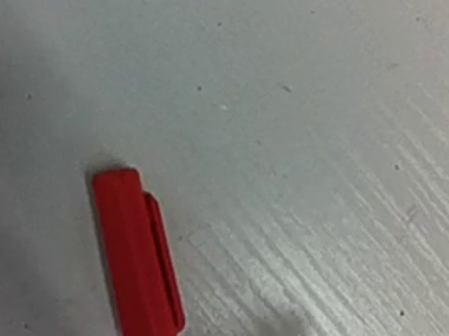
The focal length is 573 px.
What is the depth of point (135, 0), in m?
0.141
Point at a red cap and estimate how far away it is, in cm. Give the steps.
Pixel: (137, 263)
Opposite edges: (104, 268), (171, 253)
Size in the image = √((171 - 104)² + (268 - 253)²) = 69 px
True size ≈ 1.5 cm
Depth = focal length · true size / size in the image = 573 · 1.5 / 69 = 12.5 cm
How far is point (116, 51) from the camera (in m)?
0.138
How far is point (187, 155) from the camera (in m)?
0.135
